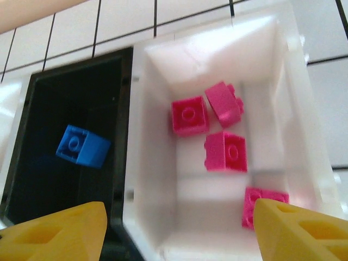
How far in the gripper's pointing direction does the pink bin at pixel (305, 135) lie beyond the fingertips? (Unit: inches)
1.5 inches
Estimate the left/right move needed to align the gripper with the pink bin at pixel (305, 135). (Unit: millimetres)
71 millimetres to the right
